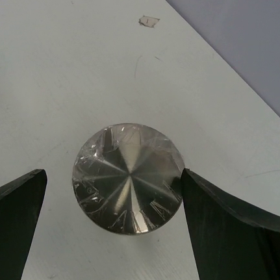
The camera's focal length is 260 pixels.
1. Measure the width of the flat grey metal lid at pixel (128, 178) from the image.
6.4 centimeters
2. Determine the distance from the small scrap at pixel (147, 20) to the flat grey metal lid at pixel (128, 178).
32.7 centimeters
3. Tell me the distance from the viewpoint to the flat grey metal lid at pixel (128, 178).
14.5 centimeters
4. What's the z-distance of the small scrap at pixel (147, 20) from the camera?
39.1 centimeters
